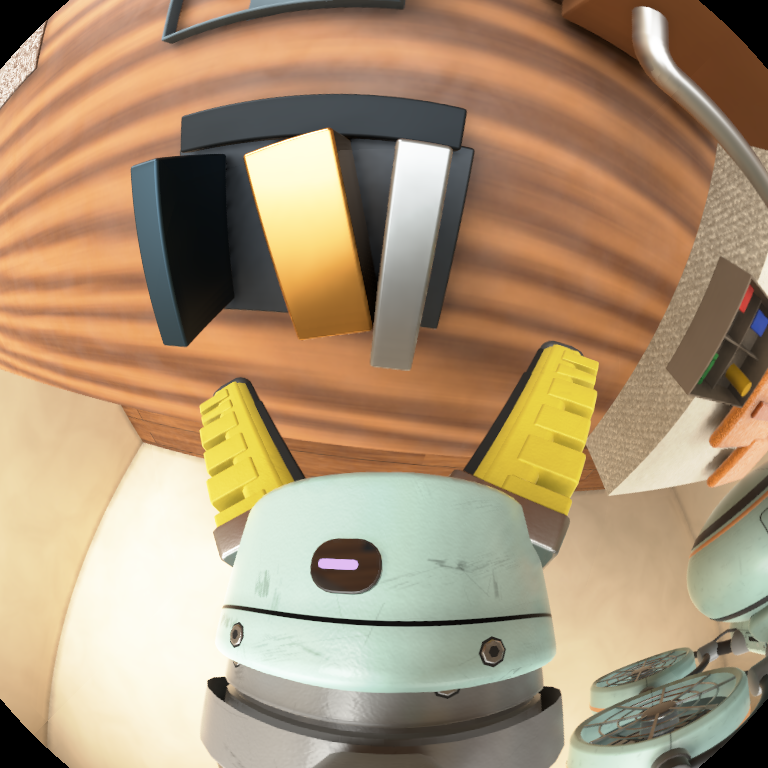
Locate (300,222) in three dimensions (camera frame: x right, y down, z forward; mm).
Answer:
(-35, -68, 110)

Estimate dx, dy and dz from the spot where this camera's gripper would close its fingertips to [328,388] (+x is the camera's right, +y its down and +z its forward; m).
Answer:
(-0.052, 0.002, 0.142)

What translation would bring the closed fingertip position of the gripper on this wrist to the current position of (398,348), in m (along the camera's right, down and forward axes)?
(0.003, -0.018, 0.015)

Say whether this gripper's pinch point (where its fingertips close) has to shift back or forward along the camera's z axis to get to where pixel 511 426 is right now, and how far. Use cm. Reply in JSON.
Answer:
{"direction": "back", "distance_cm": 4.7}

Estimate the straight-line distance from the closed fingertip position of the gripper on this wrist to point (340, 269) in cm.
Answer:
5.7

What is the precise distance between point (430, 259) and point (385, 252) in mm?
17

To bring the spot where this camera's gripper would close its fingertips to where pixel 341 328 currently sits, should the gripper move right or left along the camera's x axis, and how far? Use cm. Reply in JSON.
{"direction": "left", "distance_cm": 2.4}

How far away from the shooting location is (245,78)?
0.100 m

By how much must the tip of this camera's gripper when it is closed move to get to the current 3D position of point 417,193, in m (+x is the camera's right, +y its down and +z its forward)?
(0.008, -0.069, -0.028)

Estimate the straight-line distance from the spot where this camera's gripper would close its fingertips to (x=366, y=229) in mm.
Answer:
96

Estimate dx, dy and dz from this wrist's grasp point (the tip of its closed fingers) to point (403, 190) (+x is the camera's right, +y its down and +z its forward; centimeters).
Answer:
(0.3, -7.0, -2.9)

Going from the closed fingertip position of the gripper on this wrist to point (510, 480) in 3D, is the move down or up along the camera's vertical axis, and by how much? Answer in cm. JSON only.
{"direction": "down", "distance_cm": 1.9}

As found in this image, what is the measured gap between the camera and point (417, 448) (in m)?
0.309

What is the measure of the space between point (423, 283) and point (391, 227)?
2.6 cm

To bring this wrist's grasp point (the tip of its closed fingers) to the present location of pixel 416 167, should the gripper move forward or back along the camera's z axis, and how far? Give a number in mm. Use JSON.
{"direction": "back", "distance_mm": 34}

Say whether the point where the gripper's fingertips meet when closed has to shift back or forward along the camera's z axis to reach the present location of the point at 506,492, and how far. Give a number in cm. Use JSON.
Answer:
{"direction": "back", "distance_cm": 6.4}

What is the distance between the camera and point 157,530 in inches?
49.30

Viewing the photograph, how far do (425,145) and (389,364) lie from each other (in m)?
0.095

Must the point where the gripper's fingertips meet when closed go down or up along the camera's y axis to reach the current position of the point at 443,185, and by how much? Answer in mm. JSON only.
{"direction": "up", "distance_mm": 72}

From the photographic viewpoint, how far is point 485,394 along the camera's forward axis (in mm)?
257
